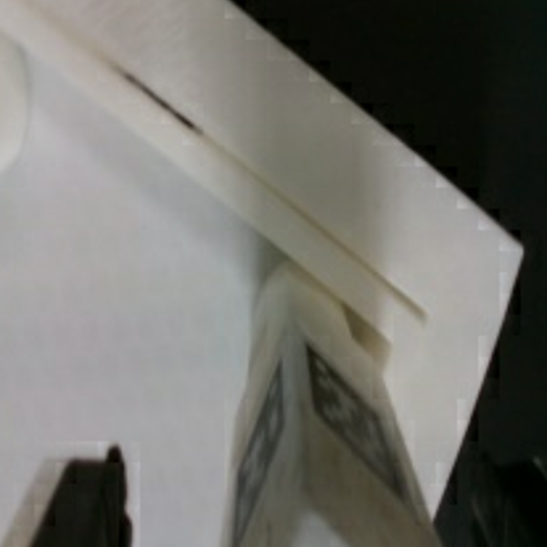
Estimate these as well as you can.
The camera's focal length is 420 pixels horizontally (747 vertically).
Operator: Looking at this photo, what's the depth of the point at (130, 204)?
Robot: Around 0.138 meters
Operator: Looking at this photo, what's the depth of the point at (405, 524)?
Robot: Around 0.071 meters
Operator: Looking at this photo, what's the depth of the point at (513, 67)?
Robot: Around 0.136 meters
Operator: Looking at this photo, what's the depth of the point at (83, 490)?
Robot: Around 0.074 meters
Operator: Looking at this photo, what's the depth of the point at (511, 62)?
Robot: Around 0.135 meters
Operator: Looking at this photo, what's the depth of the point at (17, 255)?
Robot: Around 0.140 meters
